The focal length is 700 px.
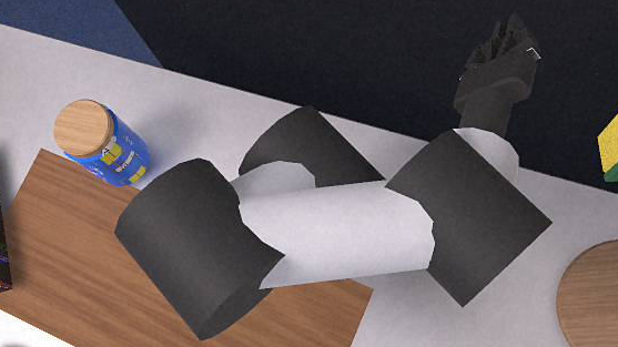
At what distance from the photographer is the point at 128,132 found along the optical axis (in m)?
0.830

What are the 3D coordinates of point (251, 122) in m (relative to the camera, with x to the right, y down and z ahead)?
(-0.075, -0.066, 0.907)

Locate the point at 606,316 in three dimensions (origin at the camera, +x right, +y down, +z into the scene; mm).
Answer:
(327, 158, 786)

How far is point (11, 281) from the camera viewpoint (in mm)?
880

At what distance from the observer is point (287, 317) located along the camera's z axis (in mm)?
833

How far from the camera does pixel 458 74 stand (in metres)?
1.199

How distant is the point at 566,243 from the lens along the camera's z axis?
0.825 m

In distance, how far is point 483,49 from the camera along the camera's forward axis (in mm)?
755

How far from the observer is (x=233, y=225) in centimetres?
55.2

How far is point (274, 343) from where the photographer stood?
827 mm

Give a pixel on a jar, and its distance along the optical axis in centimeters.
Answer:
[101,142], 77.3 centimeters
